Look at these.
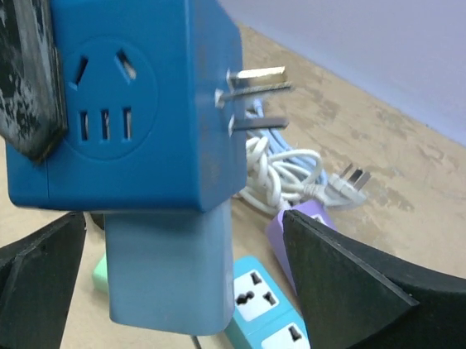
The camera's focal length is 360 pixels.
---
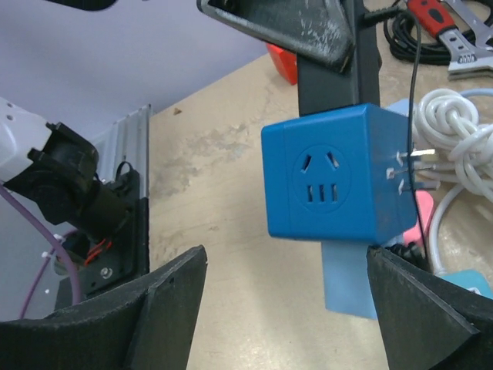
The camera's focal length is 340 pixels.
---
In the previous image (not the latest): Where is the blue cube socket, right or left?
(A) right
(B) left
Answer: B
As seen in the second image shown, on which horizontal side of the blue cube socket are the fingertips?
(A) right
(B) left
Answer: B
